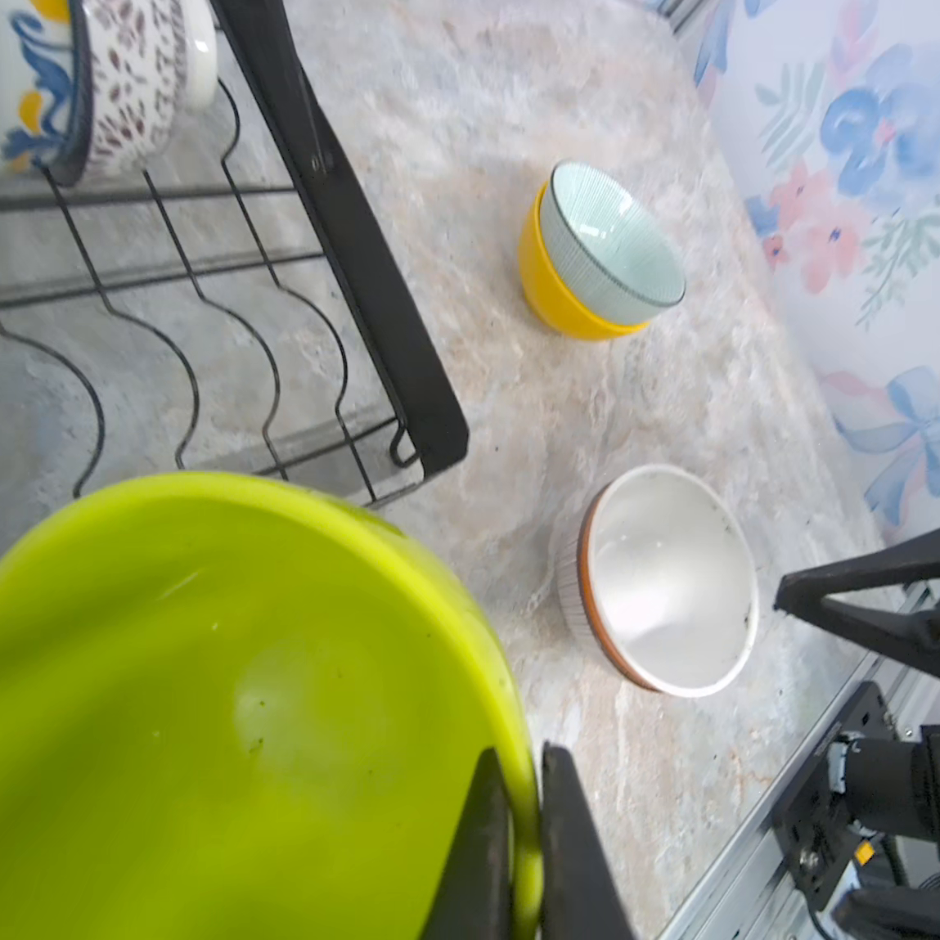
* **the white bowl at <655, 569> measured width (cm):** 12
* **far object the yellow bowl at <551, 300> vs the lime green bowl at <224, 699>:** yellow bowl
